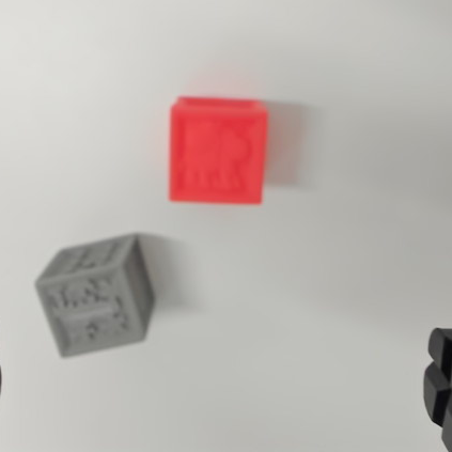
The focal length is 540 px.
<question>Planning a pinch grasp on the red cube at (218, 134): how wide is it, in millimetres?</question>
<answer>52 millimetres</answer>
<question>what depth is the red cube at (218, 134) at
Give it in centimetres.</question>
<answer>30 centimetres</answer>
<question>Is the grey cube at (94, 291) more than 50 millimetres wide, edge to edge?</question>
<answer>yep</answer>
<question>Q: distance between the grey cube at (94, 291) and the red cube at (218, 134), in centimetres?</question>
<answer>12 centimetres</answer>
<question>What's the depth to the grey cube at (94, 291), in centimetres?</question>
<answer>33 centimetres</answer>
